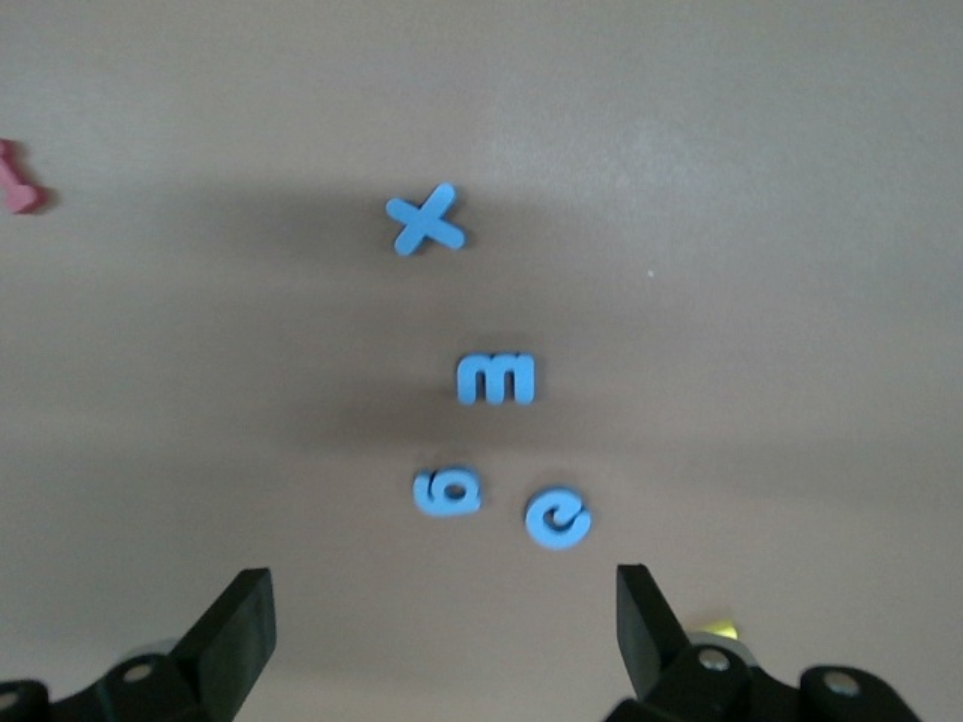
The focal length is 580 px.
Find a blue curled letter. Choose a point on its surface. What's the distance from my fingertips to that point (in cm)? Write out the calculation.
Where the fingertips would meet: at (446, 575), depth ~ 16.4 cm
Blue curled letter: at (449, 492), depth ~ 30.2 cm
Forward = object depth - fingertip depth = 30.2 - 16.4 = 13.8 cm
Right of the fingertips ~ -0.8 cm
Down from the fingertips ~ 0.7 cm
Straight-line distance = sqrt(forward**2 + right**2 + down**2) = sqrt(13.8**2 + (-0.8)**2 + 0.7**2) = 13.8 cm
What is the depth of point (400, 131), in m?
0.262
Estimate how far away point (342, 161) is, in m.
0.267
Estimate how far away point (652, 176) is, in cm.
26.1
